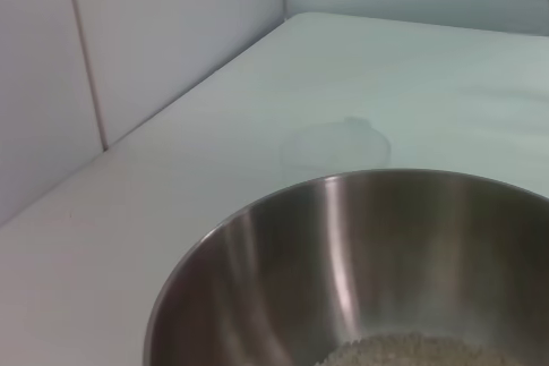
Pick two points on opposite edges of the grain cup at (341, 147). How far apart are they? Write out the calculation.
Real span ≈ 9.5 cm
Endpoints: (280, 158), (386, 139)
Span in the image = √((386 - 280)² + (158 - 139)²) = 108 px
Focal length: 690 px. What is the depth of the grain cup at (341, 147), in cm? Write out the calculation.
Depth = focal length · real span / span in the image = 690 · 9.5 / 108 = 60.7 cm
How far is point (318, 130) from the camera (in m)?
0.622
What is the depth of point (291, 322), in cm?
36.8
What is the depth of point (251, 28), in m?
0.833
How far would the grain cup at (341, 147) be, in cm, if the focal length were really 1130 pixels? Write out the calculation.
Depth = focal length · real span / span in the image = 1130 · 9.5 / 108 = 99.4 cm
